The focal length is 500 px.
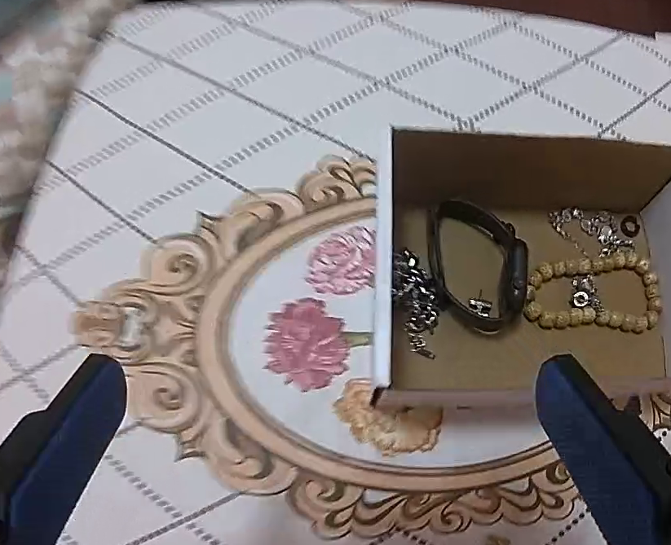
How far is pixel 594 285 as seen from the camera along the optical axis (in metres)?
0.253

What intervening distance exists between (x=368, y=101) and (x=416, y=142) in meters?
0.099

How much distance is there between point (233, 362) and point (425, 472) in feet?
0.368

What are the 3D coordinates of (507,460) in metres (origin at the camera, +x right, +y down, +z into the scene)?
(0.086, 0.097, 0.232)

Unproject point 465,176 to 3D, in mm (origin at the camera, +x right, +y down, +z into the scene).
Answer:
(67, -49, 248)

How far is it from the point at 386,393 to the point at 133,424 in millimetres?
139

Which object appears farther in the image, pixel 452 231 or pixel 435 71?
pixel 435 71

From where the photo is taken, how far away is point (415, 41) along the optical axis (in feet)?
1.080

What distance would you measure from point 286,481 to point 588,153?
0.221 m

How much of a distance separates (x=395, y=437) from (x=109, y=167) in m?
0.238

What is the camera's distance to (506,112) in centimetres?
30.5

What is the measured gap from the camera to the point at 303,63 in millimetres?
323

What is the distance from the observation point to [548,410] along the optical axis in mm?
105

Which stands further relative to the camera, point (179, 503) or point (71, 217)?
point (71, 217)

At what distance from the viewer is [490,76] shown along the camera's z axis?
316 mm

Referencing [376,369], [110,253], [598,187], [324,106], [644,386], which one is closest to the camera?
[376,369]

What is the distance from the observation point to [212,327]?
0.260m

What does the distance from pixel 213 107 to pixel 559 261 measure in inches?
9.37

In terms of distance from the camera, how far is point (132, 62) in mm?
330

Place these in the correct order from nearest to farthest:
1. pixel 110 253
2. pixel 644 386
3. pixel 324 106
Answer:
pixel 644 386 < pixel 110 253 < pixel 324 106

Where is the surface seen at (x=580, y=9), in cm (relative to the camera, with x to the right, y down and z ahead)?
(58.2, -59.9, 95.3)

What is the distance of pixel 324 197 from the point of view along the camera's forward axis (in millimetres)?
286

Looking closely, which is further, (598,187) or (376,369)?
(598,187)
